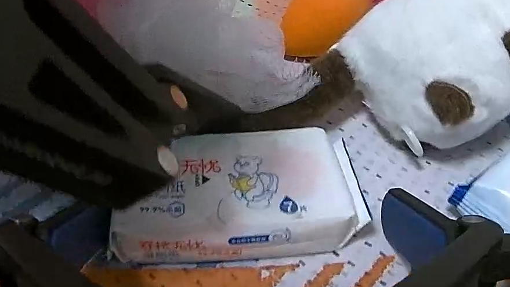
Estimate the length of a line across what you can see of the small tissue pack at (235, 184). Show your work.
Physical span ≈ 4.4 cm
Edges: (232, 134), (241, 260)
Apparent span = √((241 - 232)² + (260 - 134)²) = 126 px
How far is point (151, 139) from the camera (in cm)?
9.9
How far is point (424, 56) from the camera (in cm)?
14.5
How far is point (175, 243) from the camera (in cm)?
12.7
